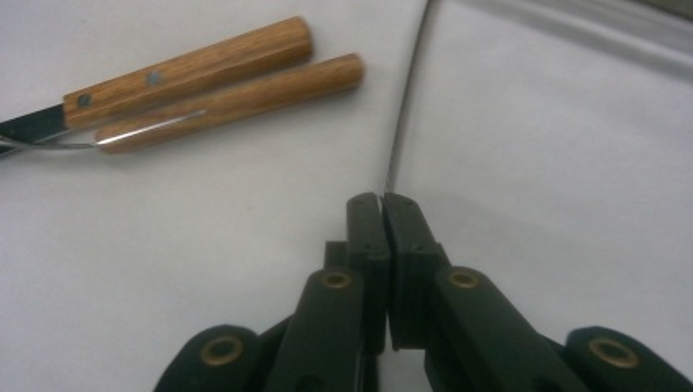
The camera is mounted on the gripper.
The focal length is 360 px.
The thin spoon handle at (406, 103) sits 13.6 cm from the camera.
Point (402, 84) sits 13.8 cm from the camera.
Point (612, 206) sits 12.2 cm from the camera.
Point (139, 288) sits 12.5 cm from the camera.
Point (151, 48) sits 14.9 cm from the camera.
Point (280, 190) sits 13.1 cm from the camera.
